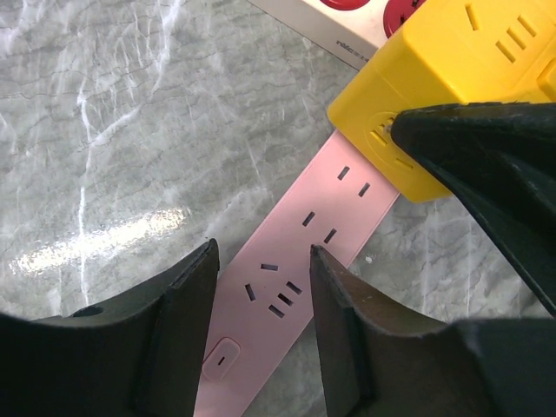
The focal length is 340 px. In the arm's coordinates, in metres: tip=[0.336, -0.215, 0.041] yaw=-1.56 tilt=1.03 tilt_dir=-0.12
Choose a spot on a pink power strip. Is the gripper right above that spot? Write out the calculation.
Pink power strip: at (339, 200)
Spot straight below the gripper: (262, 251)
Gap right in the image ≈ 0.033 m
Gap up in the image ≈ 0.023 m
Image right, in the arm's axes = (cos(yaw), sin(yaw)) = (cos(-1.56), sin(-1.56)) = (0.011, -1.000)
Image up, in the arm's axes = (-sin(yaw), cos(yaw)) = (1.000, 0.011)
Move = gap right × image right + gap up × image up = 0.033 × (0.011, -1.000) + 0.023 × (1.000, 0.011) = (0.023, -0.033) m
Target = tip + move = (0.336, -0.215) + (0.023, -0.033) = (0.359, -0.248) m
Length of the move = √(0.023² + (-0.033)²) = 0.040 m
Lined up (within 0.02 m)? 0.040 ≥ 0.02, so no
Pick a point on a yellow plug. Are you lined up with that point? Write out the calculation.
Yellow plug: at (462, 51)
Spot straight below the gripper: (262, 251)
Gap right in the image ≈ 0.048 m
Gap up in the image ≈ 0.057 m
Image right, in the arm's axes = (cos(yaw), sin(yaw)) = (cos(-1.56), sin(-1.56)) = (0.011, -1.000)
Image up, in the arm's axes = (-sin(yaw), cos(yaw)) = (1.000, 0.011)
Move = gap right × image right + gap up × image up = 0.048 × (0.011, -1.000) + 0.057 × (1.000, 0.011) = (0.058, -0.047) m
Target = tip + move = (0.336, -0.215) + (0.058, -0.047) = (0.394, -0.262) m
Length of the move = √(0.058² + (-0.047)²) = 0.075 m
Lined up (within 0.02 m)? 0.075 ≥ 0.02, so no
